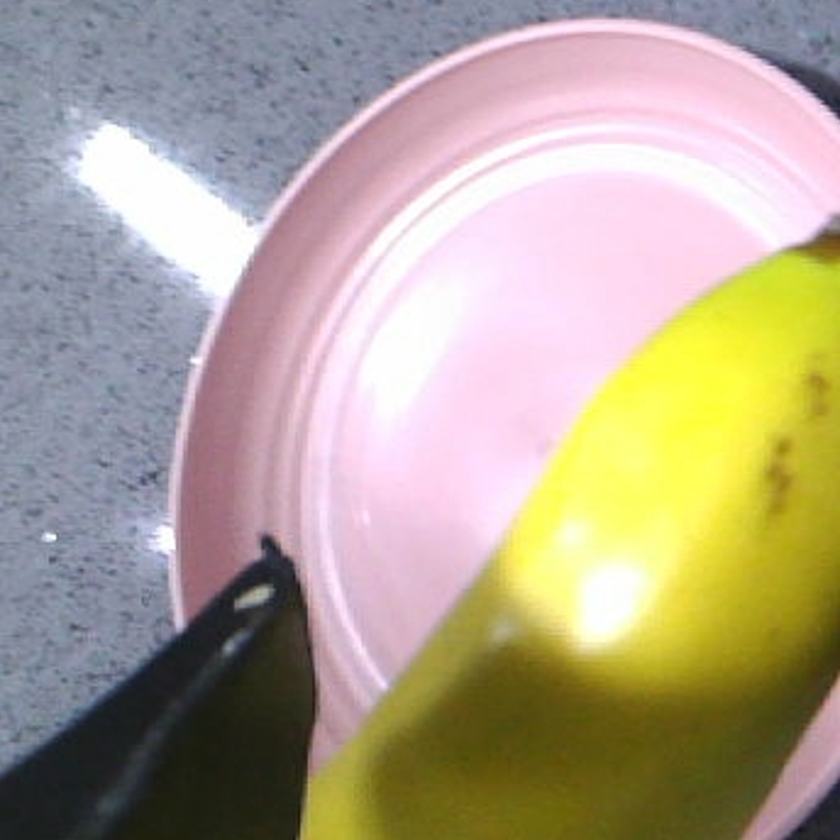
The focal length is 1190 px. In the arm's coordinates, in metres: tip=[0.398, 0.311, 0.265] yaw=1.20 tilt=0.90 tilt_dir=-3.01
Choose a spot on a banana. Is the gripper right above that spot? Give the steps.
Banana: pixel (575, 750)
Spot straight below the gripper: (583, 633)
Offset right in the image ~ 0.002 m
Offset up in the image ~ -0.010 m
Image right, in the arm's axes = (cos(yaw), sin(yaw)) = (cos(1.20), sin(1.20)) = (0.362, 0.932)
Image up, in the arm's axes = (-sin(yaw), cos(yaw)) = (-0.932, 0.362)
Move = offset right * image right + offset up * image up = 0.002 * (0.362, 0.932) + (-0.010) * (-0.932, 0.362) = (0.010, -0.002) m
New position = tip + move = (0.398, 0.311) + (0.010, -0.002) = (0.408, 0.309) m
Distance to move = sqrt(0.010**2 + (-0.002)**2) = 0.010 m
Lined up (within 0.02 m)? 0.010 < 0.02, so yes
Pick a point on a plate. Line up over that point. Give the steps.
Plate: pixel (553, 186)
Spot straight below the gripper: (583, 633)
Offset right in the image ~ -0.076 m
Offset up in the image ~ 0.126 m
Image right, in the arm's axes = (cos(yaw), sin(yaw)) = (cos(1.20), sin(1.20)) = (0.362, 0.932)
Image up, in the arm's axes = (-sin(yaw), cos(yaw)) = (-0.932, 0.362)
Move = offset right * image right + offset up * image up = -0.076 * (0.362, 0.932) + 0.126 * (-0.932, 0.362) = (-0.145, -0.025) m
New position = tip + move = (0.398, 0.311) + (-0.145, -0.025) = (0.253, 0.286) m
Distance to move = sqrt((-0.145)**2 + (-0.025)**2) = 0.147 m
Lined up to begin with (within 0.02 m)? 0.147 >= 0.02, so no
